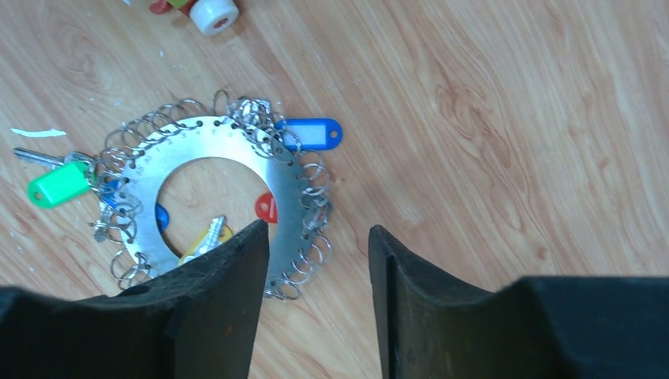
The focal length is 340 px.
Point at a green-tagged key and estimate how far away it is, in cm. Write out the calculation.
Location: (61, 185)
Edge pixels: (53, 169), (68, 200)
Size in the image = √((68 - 53)² + (200 - 169)²) = 34 px
True size ≈ 2.3 cm
Depth = focal length · true size / size in the image = 340 · 2.3 / 34 = 23.0 cm
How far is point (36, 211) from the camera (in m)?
0.238
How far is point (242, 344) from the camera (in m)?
0.101
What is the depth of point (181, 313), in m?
0.062
